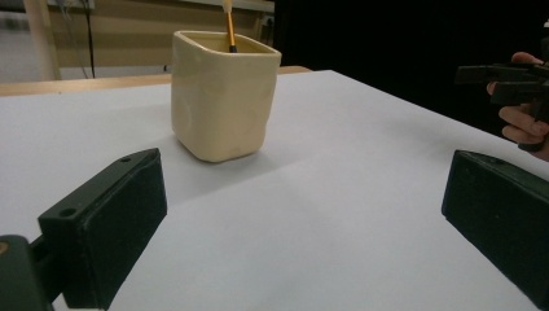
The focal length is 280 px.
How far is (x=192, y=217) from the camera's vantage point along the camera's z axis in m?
0.223

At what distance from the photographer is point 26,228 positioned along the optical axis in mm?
185

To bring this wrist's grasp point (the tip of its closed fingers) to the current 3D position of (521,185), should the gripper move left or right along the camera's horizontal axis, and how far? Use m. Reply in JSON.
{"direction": "right", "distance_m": 0.052}

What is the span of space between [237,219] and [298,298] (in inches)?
3.08

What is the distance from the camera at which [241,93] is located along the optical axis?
9.94 inches

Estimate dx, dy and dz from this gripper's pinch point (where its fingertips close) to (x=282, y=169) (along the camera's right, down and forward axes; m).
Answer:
(-0.001, 0.013, 0.195)

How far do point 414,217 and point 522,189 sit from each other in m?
0.230

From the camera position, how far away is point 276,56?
0.260 metres

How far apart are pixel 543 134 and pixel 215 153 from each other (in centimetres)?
42.2

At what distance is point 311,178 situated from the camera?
0.992 feet

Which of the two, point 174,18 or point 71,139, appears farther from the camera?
point 174,18

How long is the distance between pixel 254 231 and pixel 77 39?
60.62 inches

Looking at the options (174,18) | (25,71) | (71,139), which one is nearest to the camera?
(71,139)

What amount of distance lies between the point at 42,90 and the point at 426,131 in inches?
23.65

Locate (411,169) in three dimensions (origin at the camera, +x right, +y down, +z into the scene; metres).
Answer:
(0.177, 0.018, 0.364)

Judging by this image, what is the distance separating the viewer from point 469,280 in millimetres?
221

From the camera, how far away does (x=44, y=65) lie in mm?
1449

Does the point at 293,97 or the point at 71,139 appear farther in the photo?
the point at 293,97

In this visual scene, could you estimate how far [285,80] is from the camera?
23.02 inches

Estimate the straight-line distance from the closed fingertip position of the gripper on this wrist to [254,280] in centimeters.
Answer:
11.2

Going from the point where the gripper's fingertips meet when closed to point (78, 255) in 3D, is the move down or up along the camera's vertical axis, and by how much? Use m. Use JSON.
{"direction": "down", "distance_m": 0.019}

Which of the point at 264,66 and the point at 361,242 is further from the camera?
the point at 264,66

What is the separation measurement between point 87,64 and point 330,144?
4.884 feet

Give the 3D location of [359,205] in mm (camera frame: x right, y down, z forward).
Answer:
(84, 49, 277)

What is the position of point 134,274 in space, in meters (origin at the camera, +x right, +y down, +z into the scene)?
(-0.087, 0.073, 0.173)

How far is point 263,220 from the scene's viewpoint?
0.234 m

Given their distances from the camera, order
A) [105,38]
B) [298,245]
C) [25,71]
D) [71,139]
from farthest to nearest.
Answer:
[25,71], [105,38], [71,139], [298,245]
